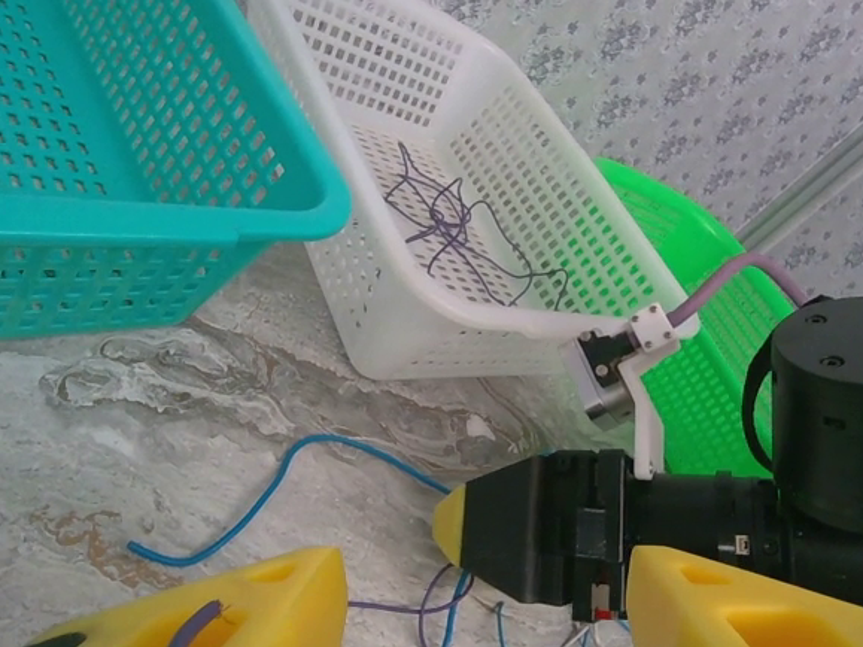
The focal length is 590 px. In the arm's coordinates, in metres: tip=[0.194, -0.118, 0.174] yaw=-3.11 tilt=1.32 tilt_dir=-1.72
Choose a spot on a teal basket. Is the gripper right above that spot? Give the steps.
Teal basket: at (158, 152)
Spot straight below the gripper: below the picture
Offset right in the picture ≈ -0.119 m
Offset up in the picture ≈ 0.251 m
Picture right, in the arm's axes = (cos(yaw), sin(yaw)) = (cos(-3.11), sin(-3.11)) = (-1.000, -0.032)
Picture up, in the arm's axes = (-sin(yaw), cos(yaw)) = (0.032, -1.000)
Move = offset right * picture right + offset up * picture up = -0.119 * (-1.000, -0.032) + 0.251 * (0.032, -1.000) = (0.127, -0.247) m
New position = tip + move = (0.194, -0.118) + (0.127, -0.247) = (0.321, -0.365) m
Distance to move = sqrt(0.127^2 + (-0.247)^2) = 0.278 m
Lined up (within 0.02 m)? 0.278 >= 0.02, so no
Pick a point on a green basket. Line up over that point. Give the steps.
Green basket: at (695, 388)
Spot straight below the gripper: below the picture
Offset right in the picture ≈ 0.260 m
Offset up in the picture ≈ 0.262 m
Picture right, in the arm's axes = (cos(yaw), sin(yaw)) = (cos(-3.11), sin(-3.11)) = (-1.000, -0.032)
Picture up, in the arm's axes = (-sin(yaw), cos(yaw)) = (0.032, -1.000)
Move = offset right * picture right + offset up * picture up = 0.260 * (-1.000, -0.032) + 0.262 * (0.032, -1.000) = (-0.252, -0.270) m
New position = tip + move = (0.194, -0.118) + (-0.252, -0.270) = (-0.058, -0.388) m
Distance to move = sqrt((-0.252)^2 + (-0.270)^2) = 0.369 m
Lined up before moving (within 0.02 m)? 0.369 >= 0.02, so no
